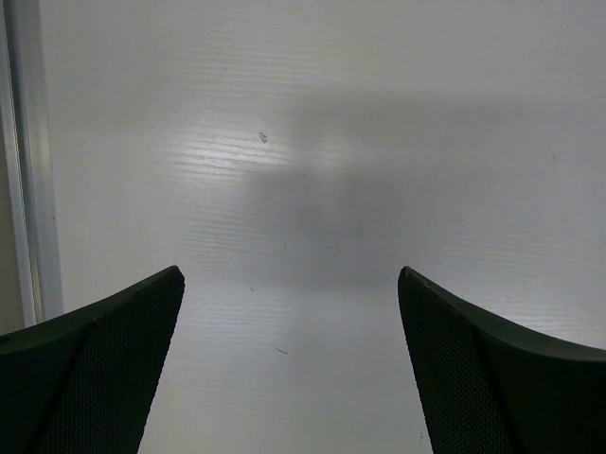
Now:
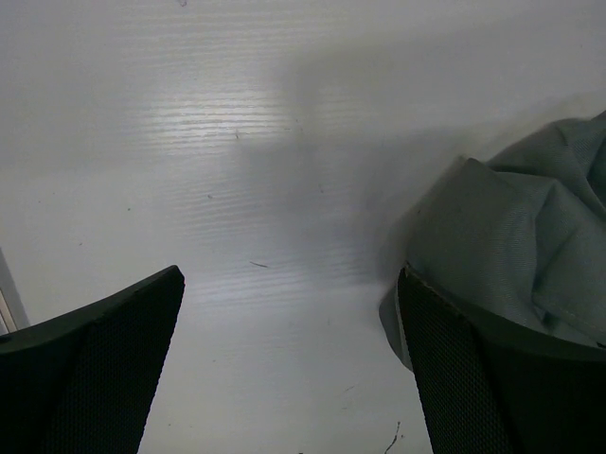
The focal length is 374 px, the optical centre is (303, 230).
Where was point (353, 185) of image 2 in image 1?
[371, 300]
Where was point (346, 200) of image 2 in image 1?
[363, 310]
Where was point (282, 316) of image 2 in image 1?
[291, 397]
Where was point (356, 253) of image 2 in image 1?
[363, 354]
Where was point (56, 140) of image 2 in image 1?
[135, 223]
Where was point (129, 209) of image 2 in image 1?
hidden
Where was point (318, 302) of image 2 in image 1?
[324, 389]
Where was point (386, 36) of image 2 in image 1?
[417, 192]
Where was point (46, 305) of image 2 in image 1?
hidden
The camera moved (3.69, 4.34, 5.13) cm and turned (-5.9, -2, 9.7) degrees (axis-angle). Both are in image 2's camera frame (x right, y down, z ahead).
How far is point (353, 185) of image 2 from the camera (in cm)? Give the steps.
Match in image 1: (371, 300)
Lens distortion: small
Without the rotation = (371, 300) rotated by (5.9, 2, -9.7) degrees = (391, 248)
Shift in y = 248 - 185 = 63 px
Pixels from centre = 248 - 230 = 18 px
Depth = (focal length · move down - pixels from centre · move ahead) / shift = (374 · 4.34 - 18 · 5.13) / 63 = (1623.16 - 92.34) / 63 = 1530.82 / 63 = 24.3 cm
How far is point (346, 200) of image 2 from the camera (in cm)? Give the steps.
Match in image 1: (363, 310)
Lens distortion: small
Without the rotation = (363, 310) rotated by (5.9, 2, -9.7) degrees = (385, 259)
Shift in y = 259 - 200 = 59 px
Pixels from centre = 259 - 230 = 29 px
Depth = (focal length · move down - pixels from centre · move ahead) / shift = (374 · 4.34 - 29 · 5.13) / 59 = (1623.16 - 148.77) / 59 = 1474.39 / 59 = 25.0 cm
